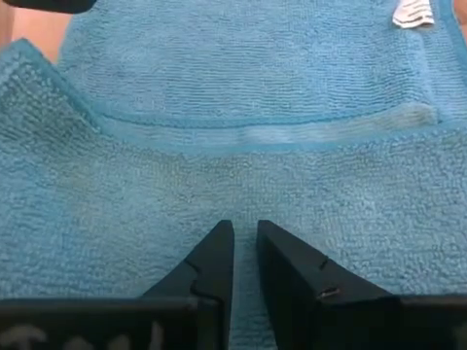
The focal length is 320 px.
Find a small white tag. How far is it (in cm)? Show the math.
Pixel: (413, 15)
Edges: (394, 14), (432, 14)
Apparent size = 432 − 394 = 38 px
Real size ≈ 1.9 cm
Distance from the camera = focal length × real size ÷ apparent size = 320 × 1.9 ÷ 38 = 16.0 cm
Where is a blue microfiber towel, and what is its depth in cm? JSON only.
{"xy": [60, 207], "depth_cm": 11.0}
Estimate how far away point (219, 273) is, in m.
0.067
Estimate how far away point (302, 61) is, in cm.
15.6
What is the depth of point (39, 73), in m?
0.102
